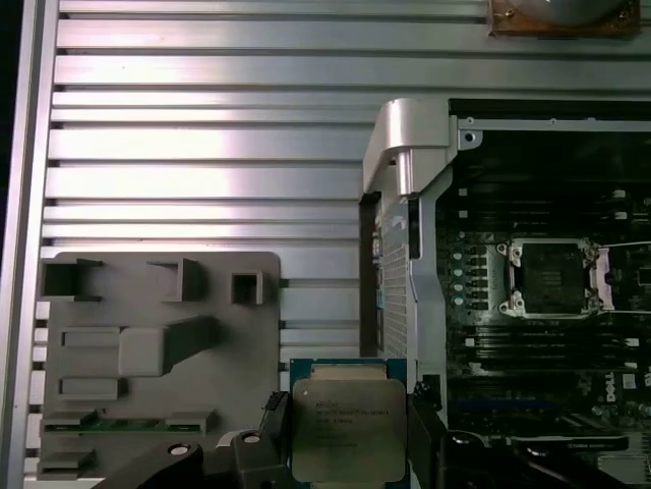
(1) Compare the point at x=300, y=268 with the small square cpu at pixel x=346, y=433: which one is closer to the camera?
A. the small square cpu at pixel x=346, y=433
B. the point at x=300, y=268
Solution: A.
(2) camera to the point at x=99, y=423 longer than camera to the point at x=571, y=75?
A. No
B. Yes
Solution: A.
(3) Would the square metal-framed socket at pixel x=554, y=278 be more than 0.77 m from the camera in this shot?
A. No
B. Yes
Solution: A.
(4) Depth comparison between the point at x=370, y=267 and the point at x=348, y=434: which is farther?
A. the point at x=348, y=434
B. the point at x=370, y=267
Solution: B.
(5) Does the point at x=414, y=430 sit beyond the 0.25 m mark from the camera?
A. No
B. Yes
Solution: A.
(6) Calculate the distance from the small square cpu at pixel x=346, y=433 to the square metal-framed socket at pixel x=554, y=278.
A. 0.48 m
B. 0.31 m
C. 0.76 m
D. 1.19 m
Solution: B.
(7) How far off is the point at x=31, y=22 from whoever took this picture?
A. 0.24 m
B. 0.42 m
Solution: B.
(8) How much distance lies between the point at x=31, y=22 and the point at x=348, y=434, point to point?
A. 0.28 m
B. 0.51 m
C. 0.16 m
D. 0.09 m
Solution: B.
